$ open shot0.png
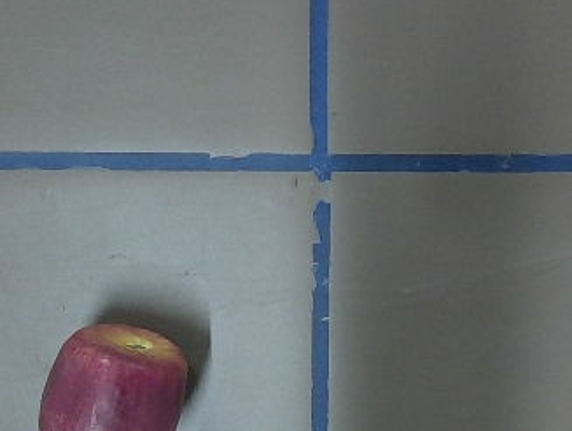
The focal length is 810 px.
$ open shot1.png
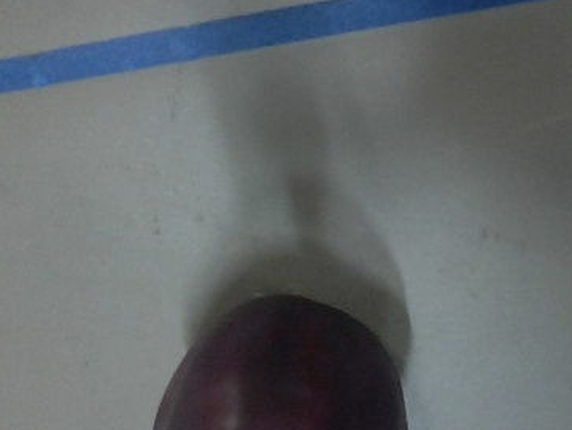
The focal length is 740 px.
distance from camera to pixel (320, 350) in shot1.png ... 20.2 cm.
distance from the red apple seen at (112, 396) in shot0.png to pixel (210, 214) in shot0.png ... 11.7 cm.
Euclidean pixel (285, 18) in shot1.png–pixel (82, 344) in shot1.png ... 12.9 cm.
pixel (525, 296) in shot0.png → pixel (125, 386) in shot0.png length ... 23.0 cm.
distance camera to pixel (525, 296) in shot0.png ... 46.4 cm.
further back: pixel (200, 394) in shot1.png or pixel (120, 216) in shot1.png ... Pixel (120, 216) in shot1.png.
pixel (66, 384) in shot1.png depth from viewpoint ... 26.4 cm.
